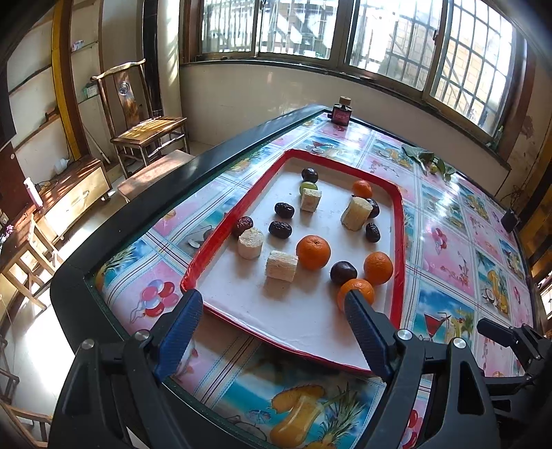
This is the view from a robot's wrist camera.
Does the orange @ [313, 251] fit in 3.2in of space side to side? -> yep
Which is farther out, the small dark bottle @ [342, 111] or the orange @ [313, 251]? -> The more distant is the small dark bottle.
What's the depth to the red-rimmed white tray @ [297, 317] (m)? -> About 0.189m.
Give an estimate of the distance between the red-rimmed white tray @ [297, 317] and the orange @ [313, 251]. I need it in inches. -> They're about 2.6in apart.
